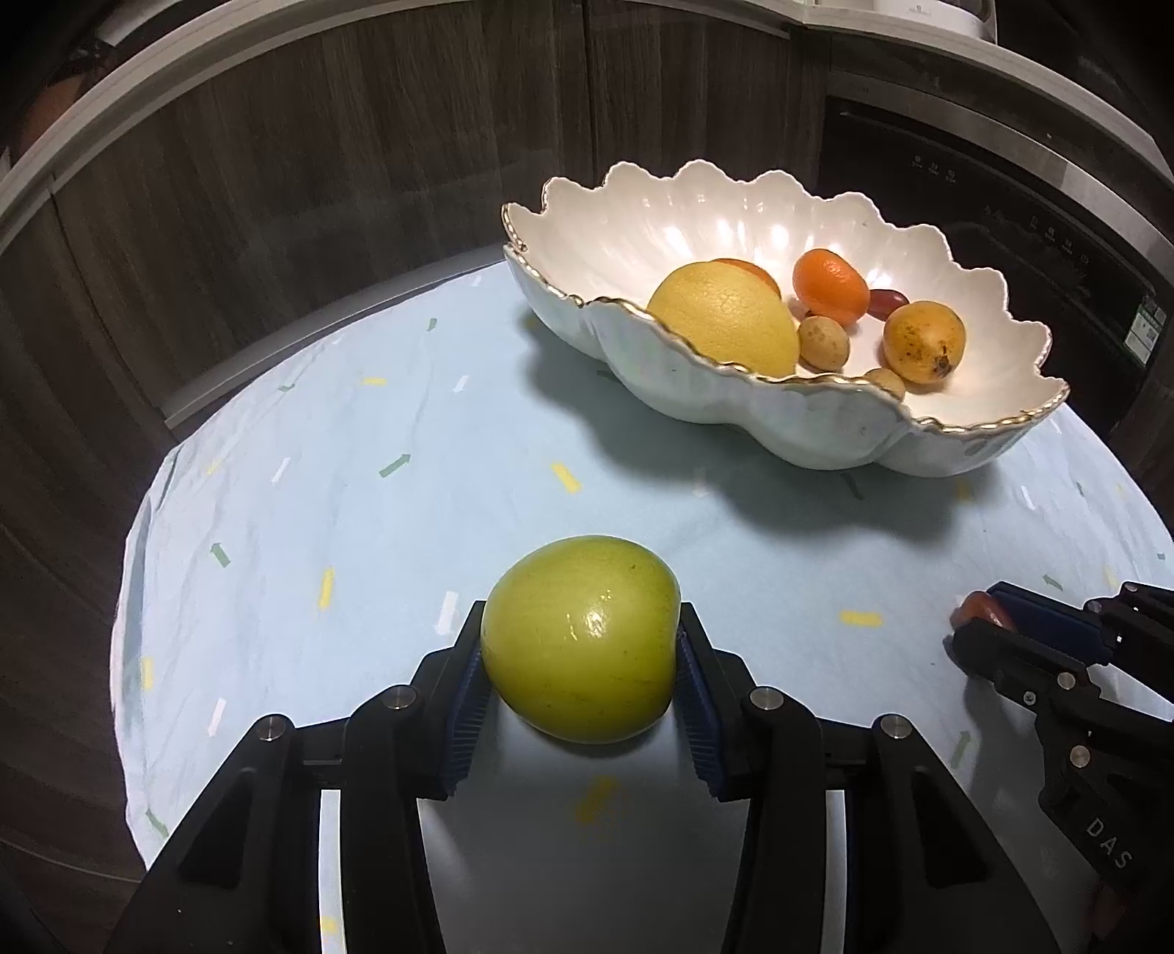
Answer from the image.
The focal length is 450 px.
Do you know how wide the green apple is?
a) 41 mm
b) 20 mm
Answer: a
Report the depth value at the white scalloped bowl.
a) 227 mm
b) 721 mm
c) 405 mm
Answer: a
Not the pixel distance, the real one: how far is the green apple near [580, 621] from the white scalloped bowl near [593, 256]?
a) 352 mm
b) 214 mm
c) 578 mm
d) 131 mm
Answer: b
